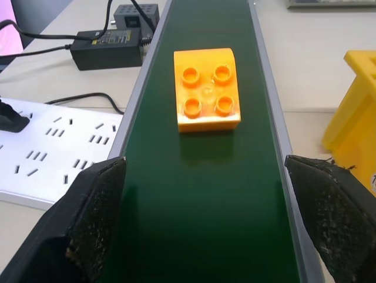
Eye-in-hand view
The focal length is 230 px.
> In three-dimensional space, how far apart are the conveyor at 205,194 and the block at 207,89?
Options: 5.1 cm | 10.9 cm
5.1 cm
> In three-dimensional space, how far apart are the spot at 217,185 and the spot at 199,142?
Options: 2.7 cm | 7.2 cm | 4.4 cm
2.7 cm
> In three-dimensional space, how far apart are the spot at 147,119 and the spot at 130,182?
Options: 2.4 cm | 4.2 cm | 1.4 cm
4.2 cm
> In three-dimensional space, how far apart are the spot at 137,43 and the spot at 152,229?
Options: 12.0 cm | 56.5 cm | 5.6 cm | 26.1 cm
26.1 cm
